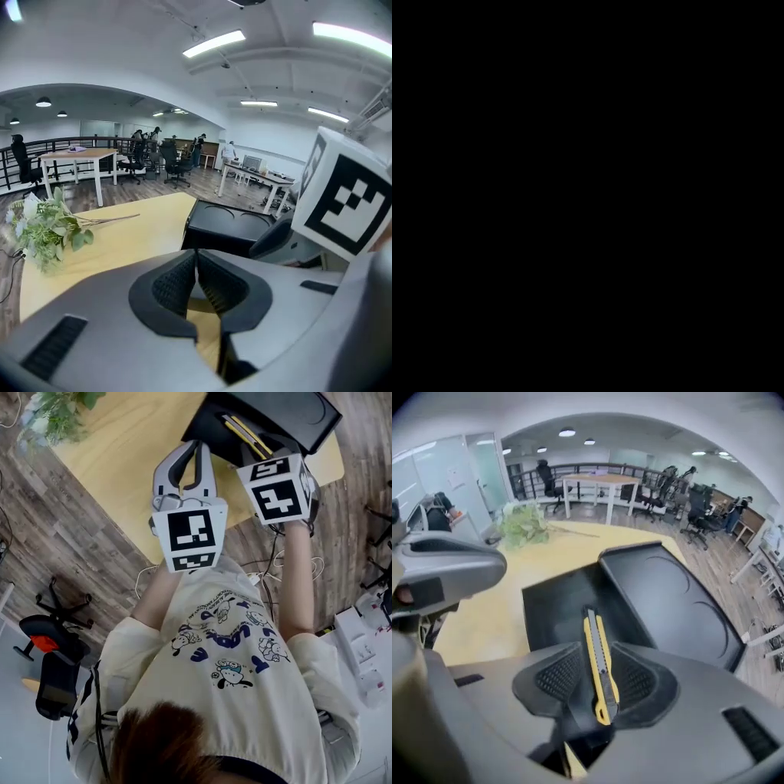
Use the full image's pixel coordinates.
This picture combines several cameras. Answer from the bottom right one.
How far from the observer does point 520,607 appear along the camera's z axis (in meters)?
0.201

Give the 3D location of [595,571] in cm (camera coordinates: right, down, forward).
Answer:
(1.1, -2.6, 17.8)

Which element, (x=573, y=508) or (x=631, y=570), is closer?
(x=631, y=570)

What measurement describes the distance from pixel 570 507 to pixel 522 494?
1.827 metres

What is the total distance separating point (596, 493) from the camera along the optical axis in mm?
2066

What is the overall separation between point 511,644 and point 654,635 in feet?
0.678

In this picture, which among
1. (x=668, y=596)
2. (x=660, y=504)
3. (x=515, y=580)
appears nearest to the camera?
(x=668, y=596)

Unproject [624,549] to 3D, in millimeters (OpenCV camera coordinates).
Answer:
(55, -59, 165)

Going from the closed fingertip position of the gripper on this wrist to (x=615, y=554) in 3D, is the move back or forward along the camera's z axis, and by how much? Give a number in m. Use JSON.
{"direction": "forward", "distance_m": 0.061}

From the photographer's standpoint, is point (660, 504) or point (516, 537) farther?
point (660, 504)

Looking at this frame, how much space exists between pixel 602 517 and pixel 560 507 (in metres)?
1.089

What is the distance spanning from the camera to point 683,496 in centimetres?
159.0

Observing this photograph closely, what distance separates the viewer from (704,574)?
1126mm

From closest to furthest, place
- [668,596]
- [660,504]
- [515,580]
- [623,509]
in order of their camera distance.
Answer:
[668,596]
[515,580]
[660,504]
[623,509]

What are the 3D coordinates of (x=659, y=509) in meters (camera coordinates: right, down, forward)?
(1.609, -1.810, 2.061)

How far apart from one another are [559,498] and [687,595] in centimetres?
296.9

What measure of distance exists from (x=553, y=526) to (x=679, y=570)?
36.2 cm

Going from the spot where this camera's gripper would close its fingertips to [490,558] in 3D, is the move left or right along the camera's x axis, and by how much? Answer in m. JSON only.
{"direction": "left", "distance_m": 0.095}

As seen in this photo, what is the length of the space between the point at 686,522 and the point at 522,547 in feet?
11.502

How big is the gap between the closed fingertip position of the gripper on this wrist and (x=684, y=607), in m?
0.121

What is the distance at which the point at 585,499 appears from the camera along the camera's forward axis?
2.398 meters

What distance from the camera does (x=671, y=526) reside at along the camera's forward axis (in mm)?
1855

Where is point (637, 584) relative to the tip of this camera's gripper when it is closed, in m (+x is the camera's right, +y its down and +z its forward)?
(0.061, -0.057, 0.031)

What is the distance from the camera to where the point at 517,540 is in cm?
29.7

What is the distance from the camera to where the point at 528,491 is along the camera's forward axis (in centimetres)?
261.7

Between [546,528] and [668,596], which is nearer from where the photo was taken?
[668,596]

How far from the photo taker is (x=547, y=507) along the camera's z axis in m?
2.375
